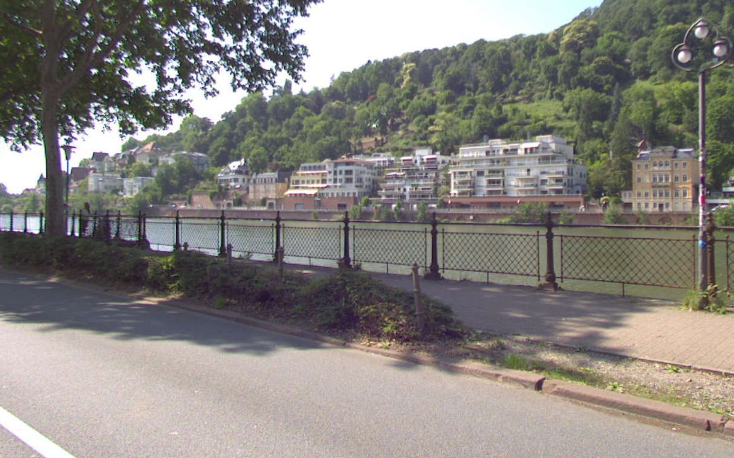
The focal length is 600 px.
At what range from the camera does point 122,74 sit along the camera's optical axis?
100 feet

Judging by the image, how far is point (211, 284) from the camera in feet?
32.6

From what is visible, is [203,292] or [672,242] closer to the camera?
[672,242]

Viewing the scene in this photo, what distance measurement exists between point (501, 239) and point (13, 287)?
943 cm

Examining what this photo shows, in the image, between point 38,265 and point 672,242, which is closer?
point 672,242

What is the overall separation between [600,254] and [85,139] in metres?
39.9

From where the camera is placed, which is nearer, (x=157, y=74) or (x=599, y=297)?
(x=599, y=297)

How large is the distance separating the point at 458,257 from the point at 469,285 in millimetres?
606

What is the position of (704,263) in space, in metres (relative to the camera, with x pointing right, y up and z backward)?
(4.57, -0.45, -7.98)

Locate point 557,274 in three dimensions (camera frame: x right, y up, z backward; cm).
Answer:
(323, -75, -1007)

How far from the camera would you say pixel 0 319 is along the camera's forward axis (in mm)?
8343

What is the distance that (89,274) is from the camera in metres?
12.9

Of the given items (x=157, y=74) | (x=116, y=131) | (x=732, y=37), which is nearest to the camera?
(x=732, y=37)

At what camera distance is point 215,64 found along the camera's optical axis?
23.9 meters

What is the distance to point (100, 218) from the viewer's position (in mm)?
24577

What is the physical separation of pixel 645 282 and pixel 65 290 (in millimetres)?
10497

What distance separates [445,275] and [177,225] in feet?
33.4

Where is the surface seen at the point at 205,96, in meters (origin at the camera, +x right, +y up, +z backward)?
(-6.72, 5.37, -25.00)

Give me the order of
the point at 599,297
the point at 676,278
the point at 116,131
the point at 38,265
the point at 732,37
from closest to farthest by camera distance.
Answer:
the point at 732,37 < the point at 676,278 < the point at 599,297 < the point at 38,265 < the point at 116,131

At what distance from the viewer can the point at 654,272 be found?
29.5 feet

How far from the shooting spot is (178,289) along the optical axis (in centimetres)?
1052

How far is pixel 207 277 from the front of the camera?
998 cm

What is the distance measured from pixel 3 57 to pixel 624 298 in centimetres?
3069
